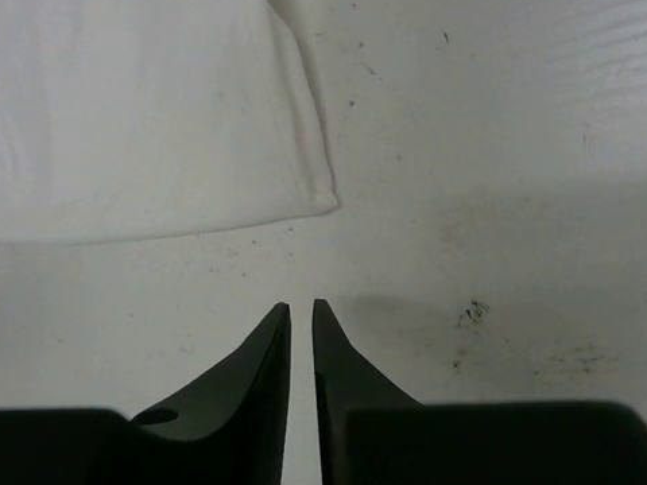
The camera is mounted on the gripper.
range to the point at (250, 412) ... 7.8 centimeters
line length the point at (457, 210) to the point at (111, 229) ... 17.3 centimeters
camera range to the point at (24, 10) ... 26.9 centimeters
the point at (291, 18) depth ... 17.8 centimeters
